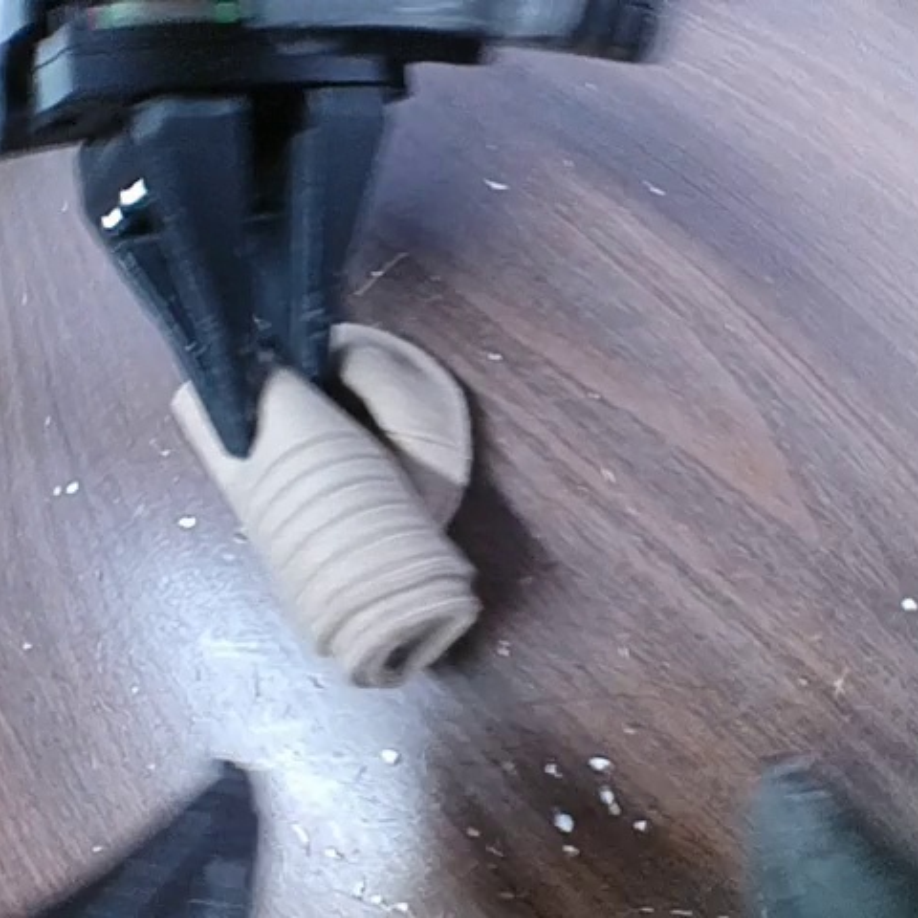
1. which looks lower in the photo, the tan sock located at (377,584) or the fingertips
In the photo, the fingertips appear lower than the tan sock located at (377,584).
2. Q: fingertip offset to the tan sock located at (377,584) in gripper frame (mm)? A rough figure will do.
Go 22 millimetres left, 24 millimetres up and 27 millimetres forward.
